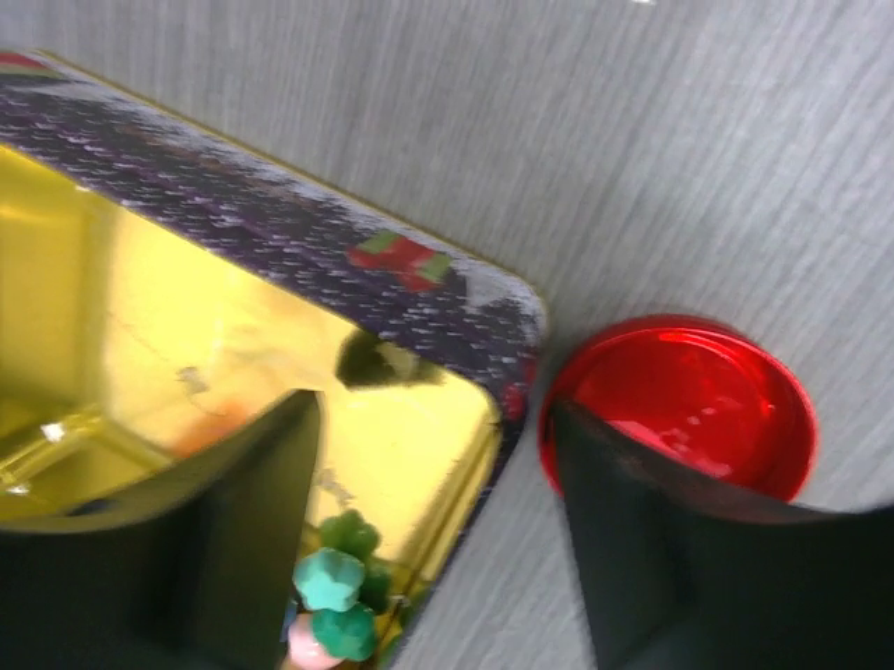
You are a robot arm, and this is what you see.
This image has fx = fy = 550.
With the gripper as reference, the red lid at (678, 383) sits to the right.
